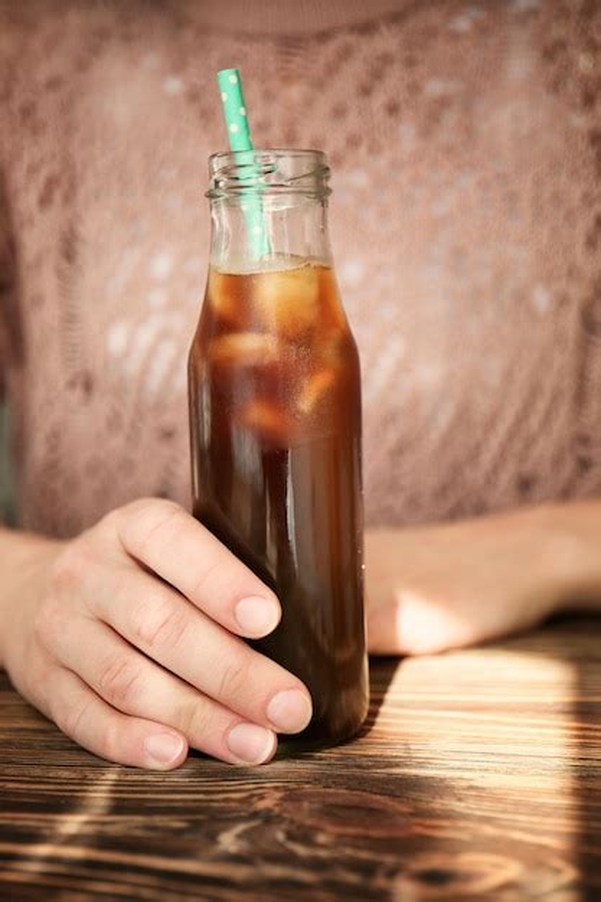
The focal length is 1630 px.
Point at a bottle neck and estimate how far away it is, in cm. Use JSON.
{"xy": [268, 231], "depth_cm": 56.7}
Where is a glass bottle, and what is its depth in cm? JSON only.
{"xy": [284, 422], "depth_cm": 55.7}
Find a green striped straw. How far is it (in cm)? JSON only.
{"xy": [242, 144], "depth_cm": 57.6}
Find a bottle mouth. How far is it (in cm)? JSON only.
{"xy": [268, 173], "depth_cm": 56.2}
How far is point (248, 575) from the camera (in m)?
0.553
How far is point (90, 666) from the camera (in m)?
0.581
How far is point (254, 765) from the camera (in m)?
0.563
